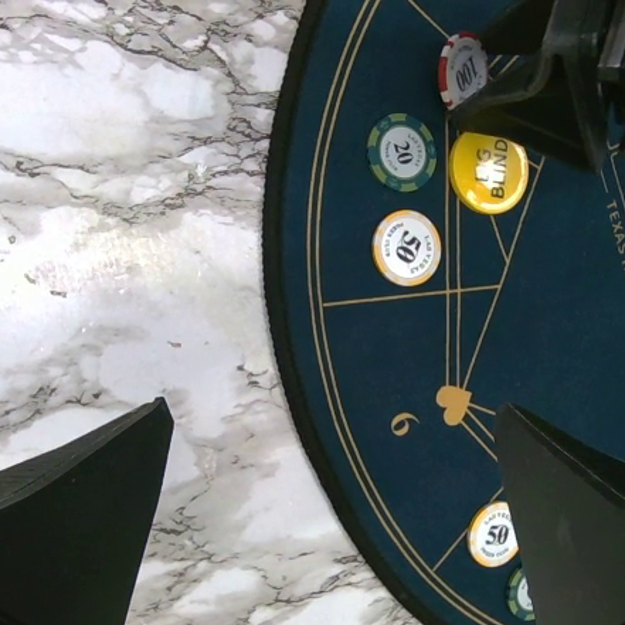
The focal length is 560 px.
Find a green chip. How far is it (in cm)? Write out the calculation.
Position in the image: (400, 141)
Edges: (402, 114), (402, 192)
Apparent size = 192 - 114 = 78 px
Physical size: about 4.0 cm
Depth = focal length * physical size / apparent size = 560 * 4.0 / 78 = 28.7 cm
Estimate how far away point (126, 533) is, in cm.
12.0
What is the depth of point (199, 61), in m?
0.26
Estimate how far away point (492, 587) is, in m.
0.34
